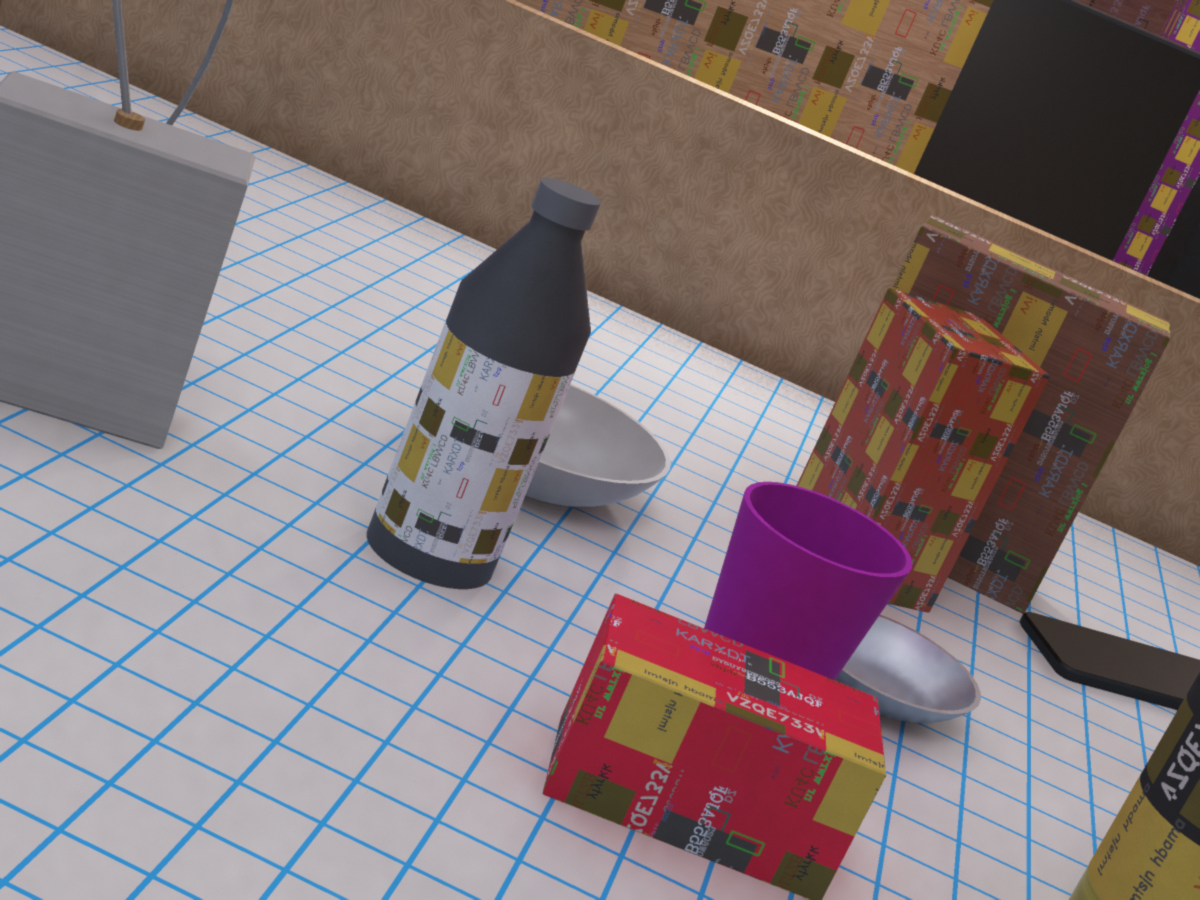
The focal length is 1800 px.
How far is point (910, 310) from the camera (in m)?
1.055
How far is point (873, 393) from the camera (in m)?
1.072
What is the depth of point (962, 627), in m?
1.088
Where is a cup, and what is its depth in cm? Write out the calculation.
Location: (800, 584)
Endpoints: (728, 547), (883, 609)
Apparent size = √((883 − 728)² + (609 − 547)²) = 167 px
Real size ≈ 7.8 cm
Distance from the camera = focal length × real size / apparent size = 1800 × 7.8 / 167 = 84.1 cm
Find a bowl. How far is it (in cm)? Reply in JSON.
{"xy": [910, 675], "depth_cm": 97.8}
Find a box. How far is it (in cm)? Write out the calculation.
Location: (924, 431)
Endpoints: (832, 409), (991, 488)
Apparent size = √((991 − 832)² + (488 − 409)²) = 178 px
Real size ≈ 11.0 cm
Distance from the camera = focal length × real size / apparent size = 1800 × 11.0 / 178 = 111.2 cm
